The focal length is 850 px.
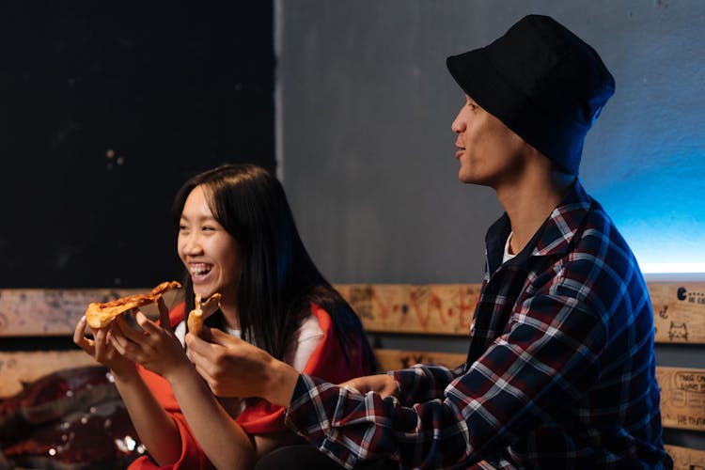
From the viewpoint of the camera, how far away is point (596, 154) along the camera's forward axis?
8.50ft

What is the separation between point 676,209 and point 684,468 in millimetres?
694

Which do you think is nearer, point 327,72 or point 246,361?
point 246,361

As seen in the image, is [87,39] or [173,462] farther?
[87,39]

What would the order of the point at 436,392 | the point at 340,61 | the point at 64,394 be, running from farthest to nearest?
the point at 340,61
the point at 64,394
the point at 436,392

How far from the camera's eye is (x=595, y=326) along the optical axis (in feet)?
4.74

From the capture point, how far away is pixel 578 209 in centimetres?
161

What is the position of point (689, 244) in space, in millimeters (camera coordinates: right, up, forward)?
(915, -27, 2299)

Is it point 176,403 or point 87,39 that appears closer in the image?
point 176,403

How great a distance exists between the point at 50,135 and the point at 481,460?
98.9 inches

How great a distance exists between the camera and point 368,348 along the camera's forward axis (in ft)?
7.89

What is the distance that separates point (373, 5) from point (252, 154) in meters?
0.94

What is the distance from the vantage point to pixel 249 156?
4.01 m

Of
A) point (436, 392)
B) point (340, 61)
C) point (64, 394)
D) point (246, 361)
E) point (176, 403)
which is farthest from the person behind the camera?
point (340, 61)

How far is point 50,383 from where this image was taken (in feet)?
10.5

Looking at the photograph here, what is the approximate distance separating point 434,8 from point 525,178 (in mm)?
1729

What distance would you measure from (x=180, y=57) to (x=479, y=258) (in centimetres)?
170

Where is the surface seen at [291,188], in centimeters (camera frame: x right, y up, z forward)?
(-29, 22, 401)

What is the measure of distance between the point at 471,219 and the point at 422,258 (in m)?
0.31

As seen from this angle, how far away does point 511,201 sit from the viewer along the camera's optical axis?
5.63 feet

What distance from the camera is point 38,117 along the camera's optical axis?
3393mm

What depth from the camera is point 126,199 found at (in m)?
3.62

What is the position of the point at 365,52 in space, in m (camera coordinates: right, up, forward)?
(0.05, 0.78, 3.59)
